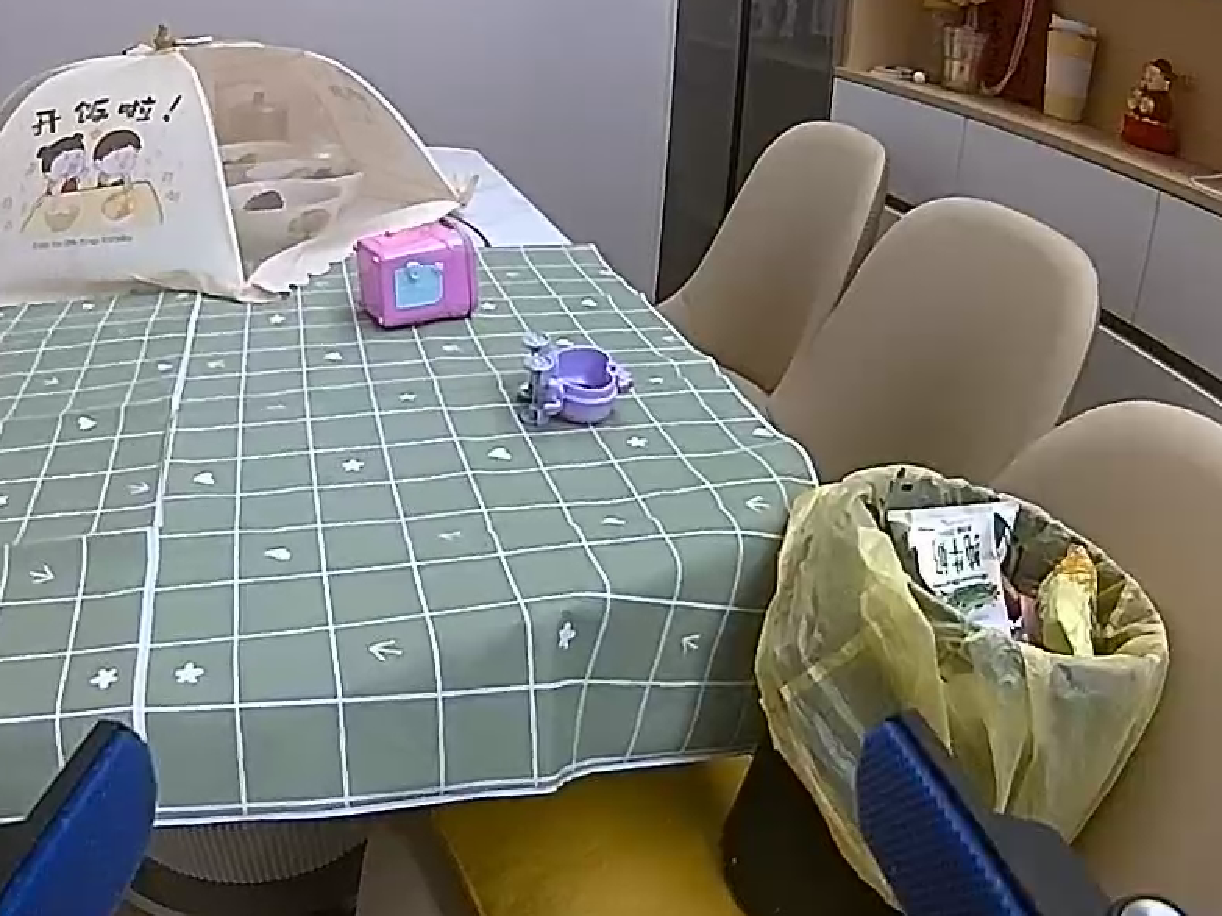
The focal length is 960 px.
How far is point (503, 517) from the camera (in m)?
0.583
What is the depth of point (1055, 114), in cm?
133.5
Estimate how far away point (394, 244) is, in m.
0.824
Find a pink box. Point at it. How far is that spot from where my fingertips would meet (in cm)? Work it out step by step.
Where the fingertips would meet: at (499, 728), depth ≈ 13.1 cm
Pink box: at (411, 276), depth ≈ 82.2 cm
Forward = object depth − fingertip depth = 82.2 − 13.1 = 69.1 cm
Right of the fingertips ≈ -7.8 cm
Down from the fingertips ≈ -21.1 cm
Total distance = √(forward² + right² + down²) = √(69.1² + (-7.8)² + (-21.1)²) = 72.7 cm
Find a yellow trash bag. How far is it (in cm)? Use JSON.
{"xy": [862, 643], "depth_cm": 45.0}
